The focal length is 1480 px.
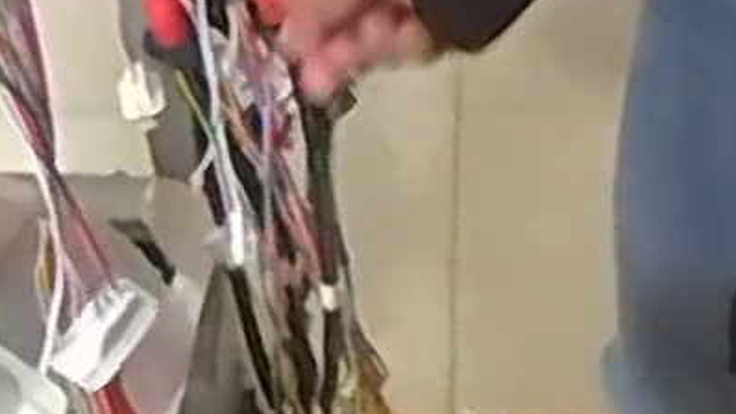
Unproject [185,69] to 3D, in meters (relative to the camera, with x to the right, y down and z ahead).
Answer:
(-0.085, -0.064, 0.689)

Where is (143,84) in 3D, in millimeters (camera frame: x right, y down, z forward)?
(-106, -58, 697)

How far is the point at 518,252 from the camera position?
116.8 cm

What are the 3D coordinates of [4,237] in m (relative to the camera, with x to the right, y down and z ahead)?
(-0.169, 0.014, 0.681)

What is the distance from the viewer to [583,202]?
1182 millimetres

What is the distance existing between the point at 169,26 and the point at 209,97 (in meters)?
0.045

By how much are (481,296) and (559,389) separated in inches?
3.65

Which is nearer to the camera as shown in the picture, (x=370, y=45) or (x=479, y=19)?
(x=479, y=19)

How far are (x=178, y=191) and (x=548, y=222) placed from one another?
434mm

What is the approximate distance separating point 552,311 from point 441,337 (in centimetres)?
9.1

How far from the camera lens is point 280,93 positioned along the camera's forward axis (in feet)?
2.346

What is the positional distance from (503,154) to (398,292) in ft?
0.463

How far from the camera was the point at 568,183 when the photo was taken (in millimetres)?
1182

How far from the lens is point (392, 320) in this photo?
113.4 centimetres

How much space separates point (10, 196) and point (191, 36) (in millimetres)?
112

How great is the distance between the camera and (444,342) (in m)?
1.144

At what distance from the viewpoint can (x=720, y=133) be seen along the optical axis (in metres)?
0.511

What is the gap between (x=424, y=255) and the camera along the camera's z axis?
1.150 metres

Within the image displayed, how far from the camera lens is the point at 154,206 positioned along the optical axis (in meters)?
0.823
